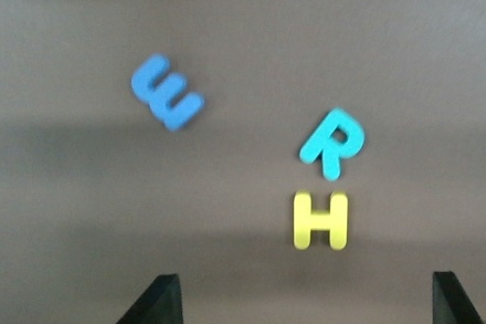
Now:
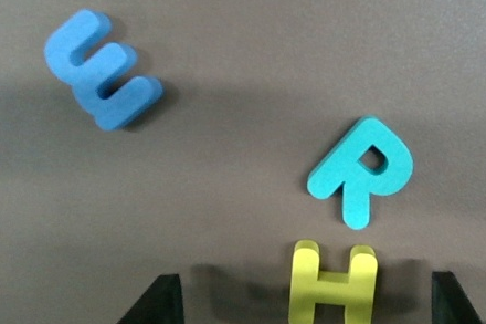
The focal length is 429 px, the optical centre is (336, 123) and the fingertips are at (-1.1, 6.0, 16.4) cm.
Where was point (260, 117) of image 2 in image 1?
[267, 114]
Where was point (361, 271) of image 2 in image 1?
[338, 207]
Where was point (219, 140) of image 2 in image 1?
[241, 131]
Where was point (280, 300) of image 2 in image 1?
[286, 230]
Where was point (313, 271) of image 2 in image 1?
[307, 209]
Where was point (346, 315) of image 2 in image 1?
[330, 236]
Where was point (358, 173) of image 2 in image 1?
[330, 144]
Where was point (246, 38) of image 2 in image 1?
[256, 64]
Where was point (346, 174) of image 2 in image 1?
[323, 145]
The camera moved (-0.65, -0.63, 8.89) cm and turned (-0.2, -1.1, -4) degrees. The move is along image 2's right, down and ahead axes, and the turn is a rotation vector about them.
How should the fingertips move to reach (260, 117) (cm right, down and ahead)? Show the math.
Same point in image 1: (267, 114)
Lens distortion: small
Corrected for the turn = (267, 114) rotated by (0.2, 1.1, 4) degrees = (276, 108)
Shift in x = 276 − 260 = 16 px
Pixels from centre = 276 − 336 = -60 px
Depth = (focal length × move right − pixels from centre × move ahead) / shift = (429 × (-0.65) − (-60) × 8.89) / 16 = (-278.85 − (-533.4)) / 16 = 254.55 / 16 = 15.9 cm
Right of the camera = (x − centre x) × depth / focal length = (260 − 336) × 15.9 / 429 = -2.8 cm
Down from the camera = (y − centre y) × depth / focal length = (117 − 123) × 15.9 / 429 = -0.2 cm
From the fingertips = (right, down, depth) − fingertips = (-2.8, -0.2, 15.9) − (-1.1, 6.0, 16.4) = (-1.7, -6.2, -0.5) cm
Between the fingers? no
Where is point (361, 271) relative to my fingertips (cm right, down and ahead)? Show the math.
Same point in image 1: (338, 207)
Lens distortion: small
Corrected for the turn = (338, 207) rotated by (0.2, 1.1, 4) degrees = (340, 206)
Shift in y = 206 − 271 = -65 px
Pixels from centre = 206 − 123 = 83 px
Depth = (focal length × move down − pixels from centre × move ahead) / shift = (429 × (-0.63) − 83 × 8.89) / (-65) = (-270.27 − 737.87) / (-65) = -1008.14 / (-65) = 15.5 cm
Right of the camera = (x − centre x) × depth / focal length = (361 − 336) × 15.5 / 429 = 0.9 cm
Down from the camera = (y − centre y) × depth / focal length = (271 − 123) × 15.5 / 429 = 5.3 cm
From the fingertips = (right, down, depth) − fingertips = (0.9, 5.3, 15.5) − (-1.1, 6.0, 16.4) = (2.0, -0.7, -0.9) cm
Between the fingers? maybe
